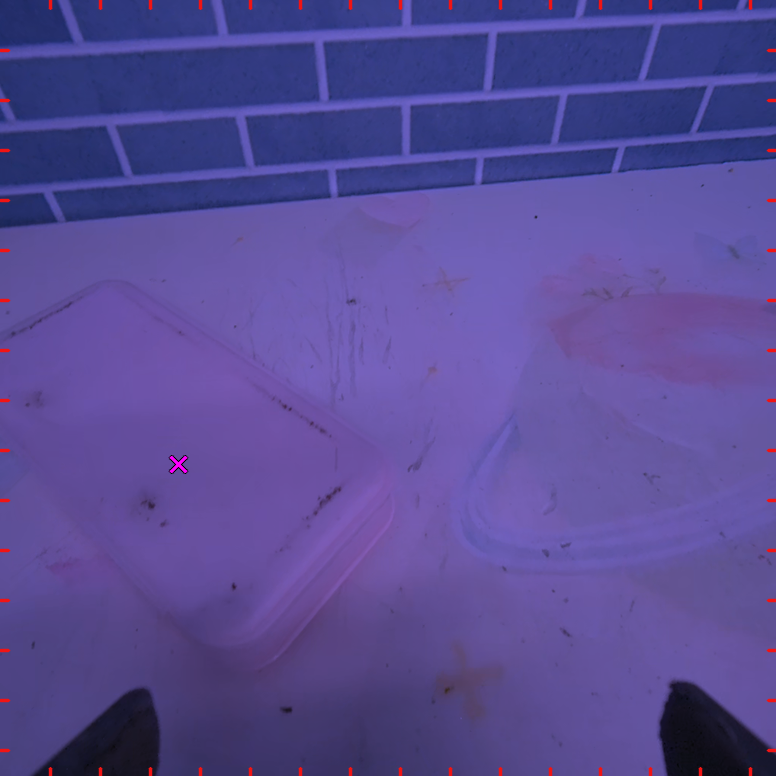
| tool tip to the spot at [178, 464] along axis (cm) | 10.7 |
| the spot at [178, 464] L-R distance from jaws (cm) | 8.5 to the left |
